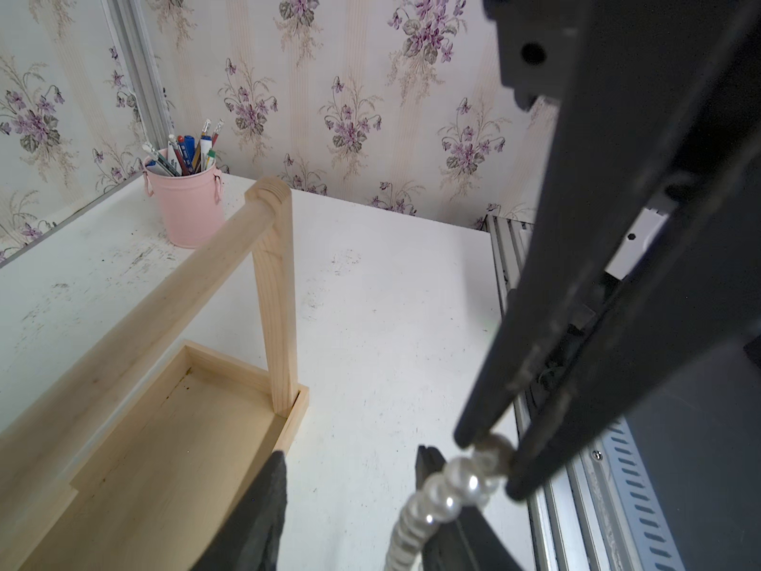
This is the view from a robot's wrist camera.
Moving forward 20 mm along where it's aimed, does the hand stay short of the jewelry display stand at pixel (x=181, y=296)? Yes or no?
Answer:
yes
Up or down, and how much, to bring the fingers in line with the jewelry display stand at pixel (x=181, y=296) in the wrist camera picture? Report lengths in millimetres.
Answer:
Target offset 25 mm up.
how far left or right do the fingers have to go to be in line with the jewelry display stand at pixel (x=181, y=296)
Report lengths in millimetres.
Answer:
About 69 mm to the left.
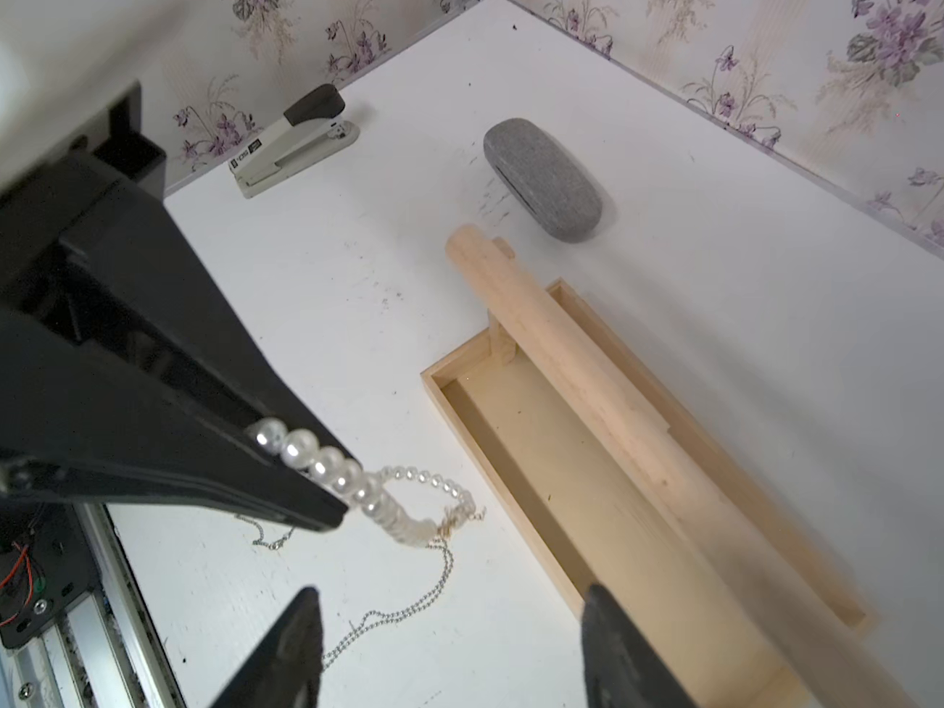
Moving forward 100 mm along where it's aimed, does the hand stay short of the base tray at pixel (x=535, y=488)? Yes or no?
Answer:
yes
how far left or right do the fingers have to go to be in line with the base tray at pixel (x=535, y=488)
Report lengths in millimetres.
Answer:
About 70 mm to the right.
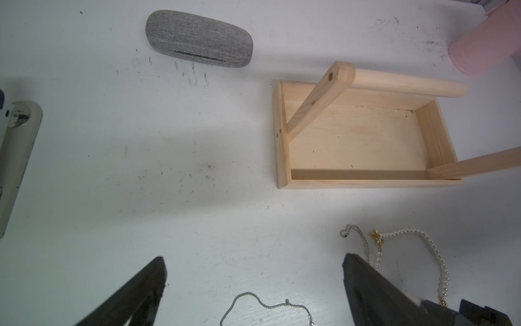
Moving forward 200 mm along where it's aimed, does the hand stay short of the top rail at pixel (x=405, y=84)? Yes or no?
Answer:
no
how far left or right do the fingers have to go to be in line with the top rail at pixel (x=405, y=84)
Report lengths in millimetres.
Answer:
About 135 mm to the right.
